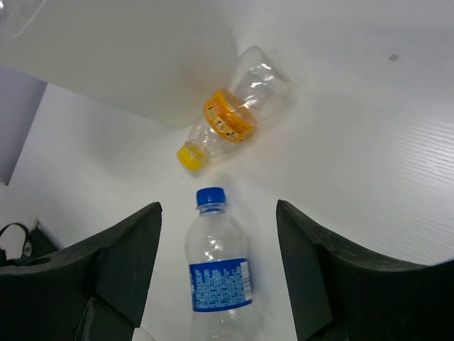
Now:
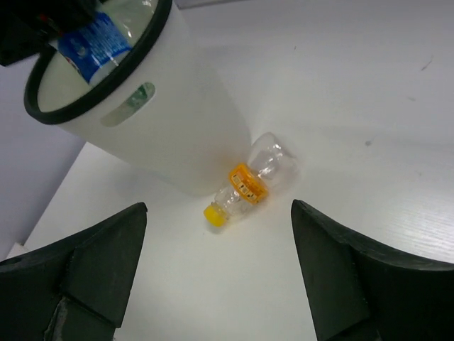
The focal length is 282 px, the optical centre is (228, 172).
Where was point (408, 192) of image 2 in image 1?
[443, 128]
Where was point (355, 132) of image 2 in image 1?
[377, 40]
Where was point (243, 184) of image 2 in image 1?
[220, 119]
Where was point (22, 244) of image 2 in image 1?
[6, 184]
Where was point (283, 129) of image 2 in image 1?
[278, 40]
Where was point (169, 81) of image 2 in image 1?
out of view
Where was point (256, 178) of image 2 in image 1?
[239, 111]
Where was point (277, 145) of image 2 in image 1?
[265, 65]
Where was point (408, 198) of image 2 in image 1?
[442, 136]
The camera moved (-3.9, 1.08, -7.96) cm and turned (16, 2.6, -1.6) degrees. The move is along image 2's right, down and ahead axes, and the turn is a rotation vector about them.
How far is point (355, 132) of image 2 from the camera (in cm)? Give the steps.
Match in image 1: (377, 40)
Lens distortion: small
With the camera's turn undone = (377, 40) rotated by (-16, -2.6, 1.6) degrees = (352, 132)
Parallax in x = 352 − 355 = -3 px, too small to triangulate
Depth ≈ 37.4 cm
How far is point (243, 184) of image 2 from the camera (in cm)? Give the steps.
Match in image 1: (220, 119)
Lens distortion: small
With the camera's turn undone = (220, 119) rotated by (-16, -2.6, 1.6) degrees = (208, 198)
Parallax in x = 208 − 243 = -35 px
Pixels from centre = 208 − 228 = -20 px
Depth = (focal length × move right − pixels from centre × move ahead) ÷ parallax = (282 × (-3.9) − (-20) × (-7.96)) ÷ (-35) = (-1099.8 − 159.2) ÷ (-35) = -1259 ÷ (-35) = 36.0 cm
